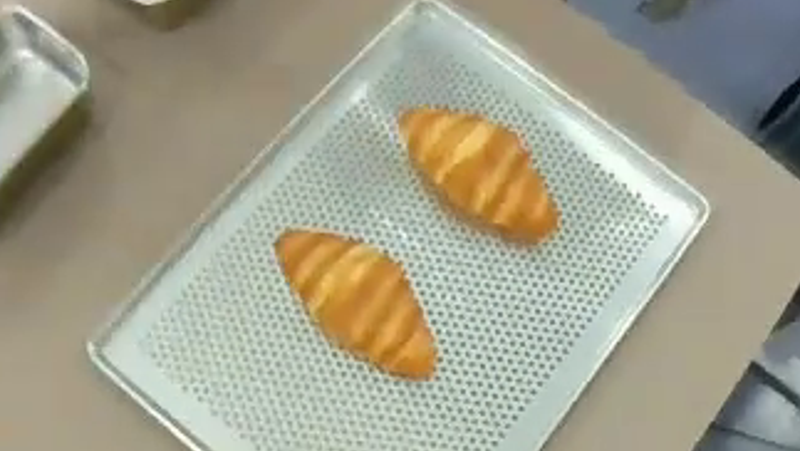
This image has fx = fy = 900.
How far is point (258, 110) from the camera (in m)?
0.693
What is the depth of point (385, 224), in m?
0.683
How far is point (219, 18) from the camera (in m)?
0.710
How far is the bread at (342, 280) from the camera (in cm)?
65.5
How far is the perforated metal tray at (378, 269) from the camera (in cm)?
69.3
